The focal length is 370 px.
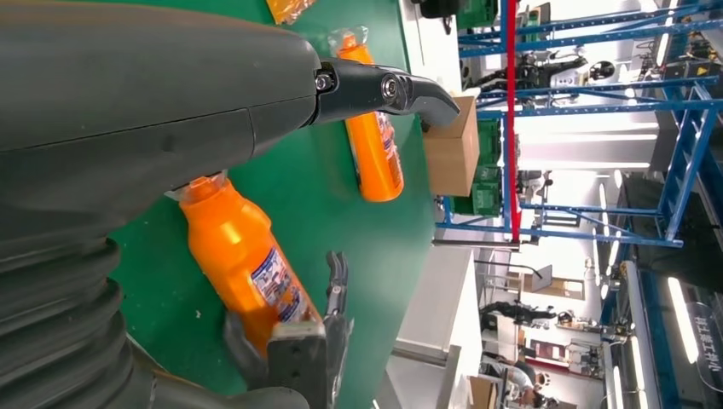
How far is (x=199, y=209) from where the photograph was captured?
1.087 feet
